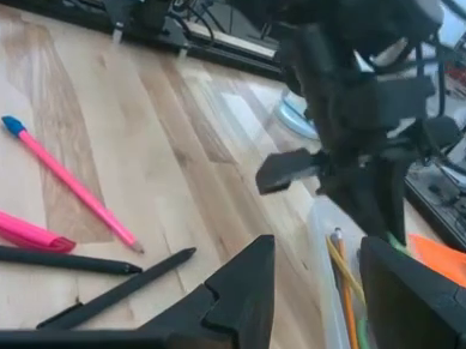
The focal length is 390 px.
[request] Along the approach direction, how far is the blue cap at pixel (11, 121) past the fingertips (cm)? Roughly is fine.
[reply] 24 cm
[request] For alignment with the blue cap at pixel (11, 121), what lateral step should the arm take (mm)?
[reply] left 249 mm
